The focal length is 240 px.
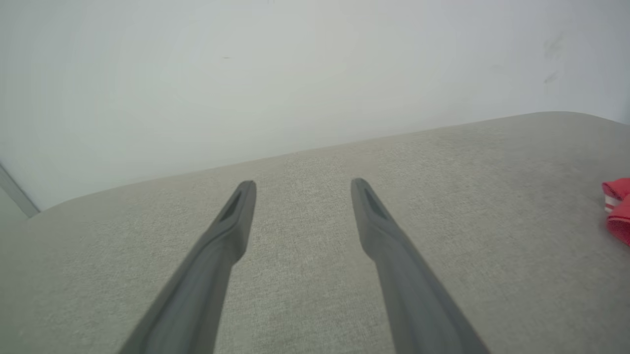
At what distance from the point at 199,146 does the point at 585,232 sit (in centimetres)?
63.6

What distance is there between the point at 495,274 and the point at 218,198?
12.08 inches

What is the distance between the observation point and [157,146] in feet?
1.769

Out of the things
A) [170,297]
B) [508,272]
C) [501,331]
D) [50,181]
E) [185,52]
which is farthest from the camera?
[50,181]

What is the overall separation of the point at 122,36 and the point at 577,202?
73.1 centimetres

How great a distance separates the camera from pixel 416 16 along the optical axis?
50.4 centimetres

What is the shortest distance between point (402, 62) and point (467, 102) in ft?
0.734

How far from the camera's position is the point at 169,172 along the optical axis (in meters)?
0.572

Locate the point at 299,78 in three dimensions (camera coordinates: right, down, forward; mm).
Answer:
(-38, -198, 520)

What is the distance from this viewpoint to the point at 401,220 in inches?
9.80

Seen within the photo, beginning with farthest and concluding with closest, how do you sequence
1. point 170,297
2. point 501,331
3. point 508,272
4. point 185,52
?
point 185,52
point 508,272
point 501,331
point 170,297

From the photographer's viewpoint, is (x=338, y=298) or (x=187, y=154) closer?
(x=338, y=298)

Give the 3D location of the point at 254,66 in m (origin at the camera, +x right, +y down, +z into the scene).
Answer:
(-0.129, -0.216, 0.495)

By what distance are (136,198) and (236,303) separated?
27.4 centimetres

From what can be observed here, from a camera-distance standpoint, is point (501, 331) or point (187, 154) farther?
point (187, 154)

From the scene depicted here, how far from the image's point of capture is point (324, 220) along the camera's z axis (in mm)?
261

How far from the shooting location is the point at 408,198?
27.7 centimetres

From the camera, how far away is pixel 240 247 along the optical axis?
88mm

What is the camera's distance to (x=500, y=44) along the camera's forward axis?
1.850 ft

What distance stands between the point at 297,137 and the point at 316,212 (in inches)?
13.28

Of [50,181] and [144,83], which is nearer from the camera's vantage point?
[144,83]

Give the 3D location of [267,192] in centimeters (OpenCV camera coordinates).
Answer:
(-6.4, 3.0, 31.9)

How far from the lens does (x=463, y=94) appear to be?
60.8 centimetres
